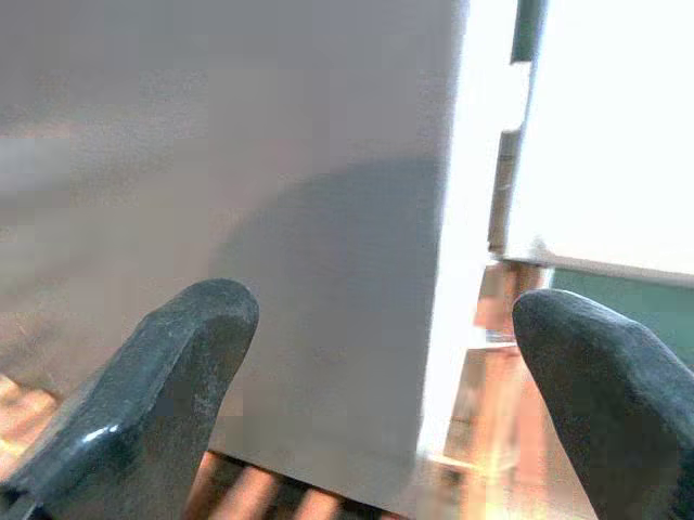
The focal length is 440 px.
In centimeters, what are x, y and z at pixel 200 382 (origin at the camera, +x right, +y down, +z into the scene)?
(-2.4, 2.0, 7.2)

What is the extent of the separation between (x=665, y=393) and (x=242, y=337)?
72 millimetres

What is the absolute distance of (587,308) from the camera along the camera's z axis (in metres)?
0.085

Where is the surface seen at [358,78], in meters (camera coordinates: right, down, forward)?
(0.003, -0.059, 0.144)

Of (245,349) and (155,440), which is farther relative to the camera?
(245,349)

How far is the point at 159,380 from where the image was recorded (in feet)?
0.201

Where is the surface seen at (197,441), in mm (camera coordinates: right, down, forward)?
(-25, 30, 74)

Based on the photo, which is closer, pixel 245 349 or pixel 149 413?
pixel 149 413

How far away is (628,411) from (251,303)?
70mm

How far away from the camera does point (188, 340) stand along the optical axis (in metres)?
0.068

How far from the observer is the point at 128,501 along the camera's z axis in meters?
0.058

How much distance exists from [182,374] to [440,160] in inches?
4.40

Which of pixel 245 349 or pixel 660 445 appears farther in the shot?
pixel 245 349

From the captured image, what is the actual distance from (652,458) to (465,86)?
113 millimetres

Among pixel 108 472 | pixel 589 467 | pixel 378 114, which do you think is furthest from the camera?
pixel 378 114

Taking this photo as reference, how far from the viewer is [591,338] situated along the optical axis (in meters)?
0.075

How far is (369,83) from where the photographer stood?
5.66 inches

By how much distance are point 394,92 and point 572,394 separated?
10.4 cm

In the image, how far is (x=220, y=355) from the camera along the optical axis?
0.081 meters

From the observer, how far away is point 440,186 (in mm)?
154

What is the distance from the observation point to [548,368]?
0.087 m

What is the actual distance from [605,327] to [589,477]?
0.084ft

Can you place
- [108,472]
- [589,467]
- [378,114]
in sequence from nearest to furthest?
[108,472], [589,467], [378,114]
